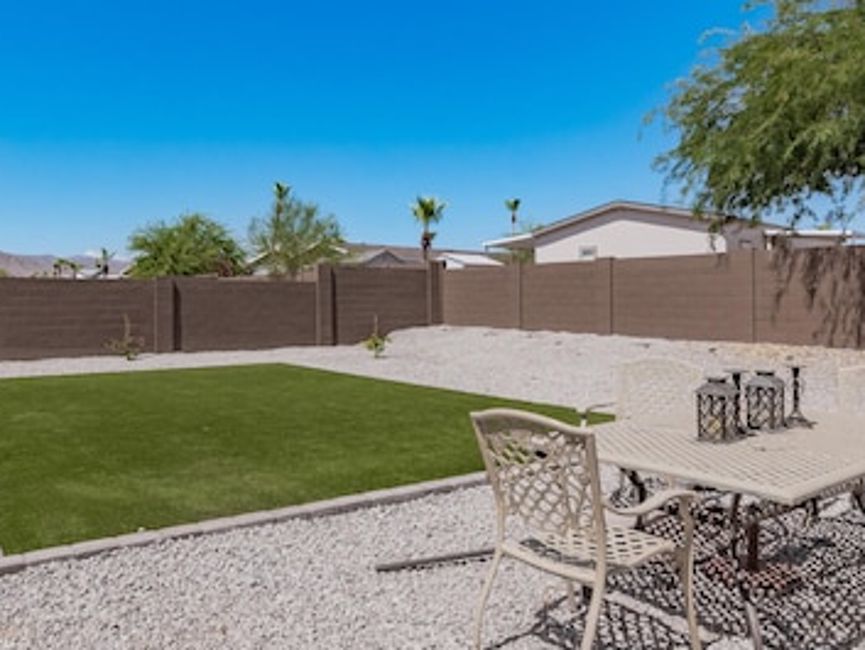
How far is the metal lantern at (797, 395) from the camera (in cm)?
367.6
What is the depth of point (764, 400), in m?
3.465
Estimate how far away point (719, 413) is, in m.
3.217
